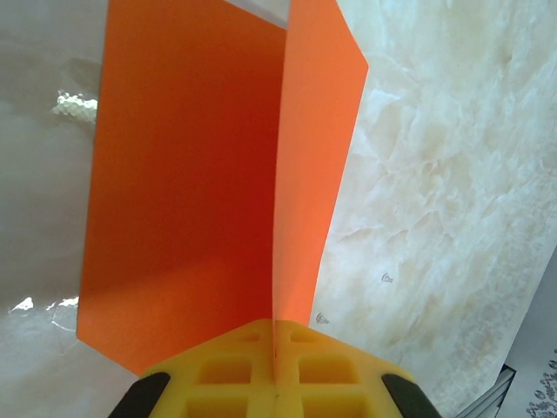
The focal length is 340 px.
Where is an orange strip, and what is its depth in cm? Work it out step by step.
Pixel: (177, 263)
Opposite edges: (92, 181), (273, 191)
Size in the image = sqrt((273 - 92)^2 + (191 - 181)^2) = 181 px
Actual size ≈ 5.9 cm
Depth = focal length * actual size / size in the image = 340 * 5.9 / 181 = 11.1 cm
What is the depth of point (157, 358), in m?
0.12
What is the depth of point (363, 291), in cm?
19.0
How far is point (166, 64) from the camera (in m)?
0.09
